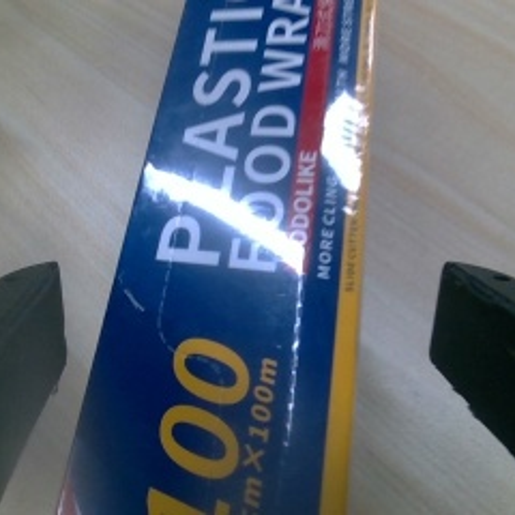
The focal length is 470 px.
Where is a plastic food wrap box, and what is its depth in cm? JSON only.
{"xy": [213, 430], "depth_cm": 8.2}
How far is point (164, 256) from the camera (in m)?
0.10
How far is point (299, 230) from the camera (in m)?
0.09
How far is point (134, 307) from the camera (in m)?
0.09
